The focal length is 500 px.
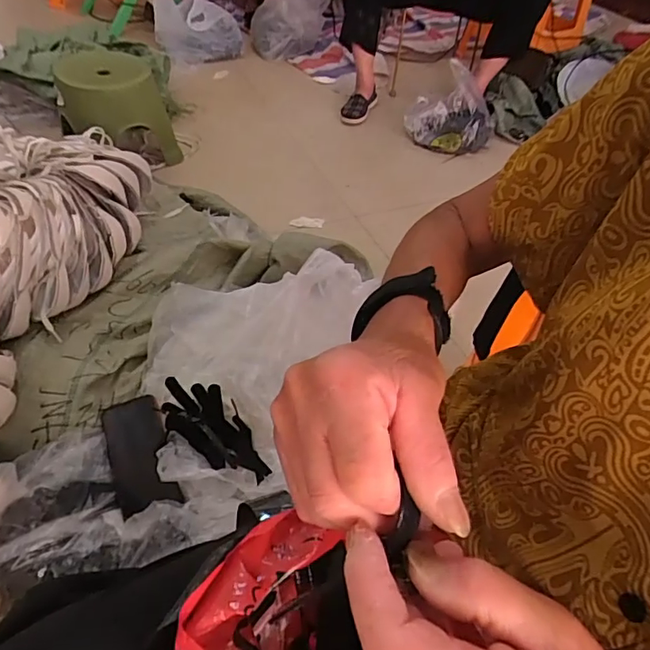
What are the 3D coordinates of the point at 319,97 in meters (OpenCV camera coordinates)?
(-0.022, -0.844, 1.843)

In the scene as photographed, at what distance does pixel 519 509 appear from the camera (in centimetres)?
30.4

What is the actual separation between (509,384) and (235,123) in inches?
60.58

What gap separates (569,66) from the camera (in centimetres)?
166.8

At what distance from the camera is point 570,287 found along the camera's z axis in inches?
11.50

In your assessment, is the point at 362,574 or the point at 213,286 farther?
the point at 213,286

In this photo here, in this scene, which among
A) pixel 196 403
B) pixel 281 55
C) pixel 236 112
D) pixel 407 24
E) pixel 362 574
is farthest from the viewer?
pixel 407 24

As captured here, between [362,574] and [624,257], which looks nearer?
[362,574]

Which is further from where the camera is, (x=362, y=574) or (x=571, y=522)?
(x=571, y=522)

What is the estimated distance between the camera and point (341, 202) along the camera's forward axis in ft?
4.329

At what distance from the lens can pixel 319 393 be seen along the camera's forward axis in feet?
0.588

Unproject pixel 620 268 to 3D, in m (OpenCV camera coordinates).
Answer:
(0.154, -0.030, 0.260)

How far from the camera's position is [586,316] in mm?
255

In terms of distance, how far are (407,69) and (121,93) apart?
1202 mm

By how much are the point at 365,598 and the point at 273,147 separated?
5.045ft

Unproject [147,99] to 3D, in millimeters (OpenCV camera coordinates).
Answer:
(-457, -582, 1285)

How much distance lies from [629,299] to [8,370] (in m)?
0.681

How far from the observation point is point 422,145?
1.578m

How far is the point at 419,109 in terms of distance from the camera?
1513 millimetres

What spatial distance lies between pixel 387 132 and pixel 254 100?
0.493 m

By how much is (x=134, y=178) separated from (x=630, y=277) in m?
0.779

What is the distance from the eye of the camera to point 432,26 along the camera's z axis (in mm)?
2230

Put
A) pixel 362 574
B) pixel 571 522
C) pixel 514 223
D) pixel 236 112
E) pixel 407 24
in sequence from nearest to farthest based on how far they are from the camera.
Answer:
pixel 362 574 < pixel 571 522 < pixel 514 223 < pixel 236 112 < pixel 407 24
